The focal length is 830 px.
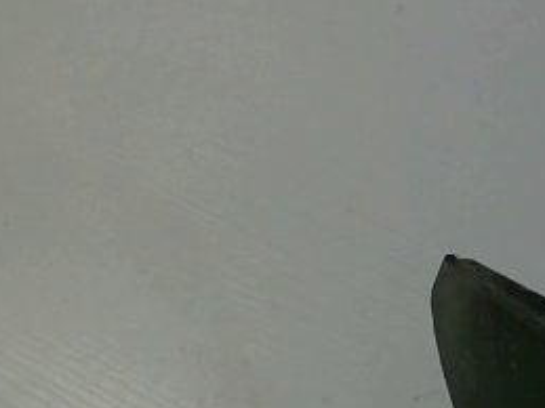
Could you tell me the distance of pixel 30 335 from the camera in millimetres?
358

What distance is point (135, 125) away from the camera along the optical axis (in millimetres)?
412

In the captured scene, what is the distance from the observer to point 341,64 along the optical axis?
430 mm

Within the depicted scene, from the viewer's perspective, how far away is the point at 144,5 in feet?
1.481

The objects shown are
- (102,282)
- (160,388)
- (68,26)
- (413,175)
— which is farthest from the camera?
(68,26)

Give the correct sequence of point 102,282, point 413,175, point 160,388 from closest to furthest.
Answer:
point 160,388 → point 102,282 → point 413,175

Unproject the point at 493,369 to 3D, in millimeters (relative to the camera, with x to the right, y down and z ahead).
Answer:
(31, 23, 123)

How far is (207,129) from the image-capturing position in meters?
0.410

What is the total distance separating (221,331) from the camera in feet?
1.178

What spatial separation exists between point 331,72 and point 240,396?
0.173m

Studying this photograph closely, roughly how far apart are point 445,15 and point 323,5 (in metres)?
0.064

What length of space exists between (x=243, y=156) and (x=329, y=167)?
4.1 cm

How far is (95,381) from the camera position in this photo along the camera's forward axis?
13.70 inches

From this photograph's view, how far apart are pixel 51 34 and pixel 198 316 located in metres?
0.185

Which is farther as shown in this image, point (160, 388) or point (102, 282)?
point (102, 282)

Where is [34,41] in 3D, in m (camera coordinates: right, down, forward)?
(-0.130, -0.089, 0.439)

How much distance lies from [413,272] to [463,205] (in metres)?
0.042

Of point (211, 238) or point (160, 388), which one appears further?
point (211, 238)

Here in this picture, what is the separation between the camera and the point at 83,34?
0.441 m

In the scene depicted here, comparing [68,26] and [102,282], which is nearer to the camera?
[102,282]

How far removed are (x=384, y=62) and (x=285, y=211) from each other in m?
0.101

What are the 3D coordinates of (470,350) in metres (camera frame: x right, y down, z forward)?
(0.030, 0.022, 0.133)

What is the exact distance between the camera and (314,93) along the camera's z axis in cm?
42.1
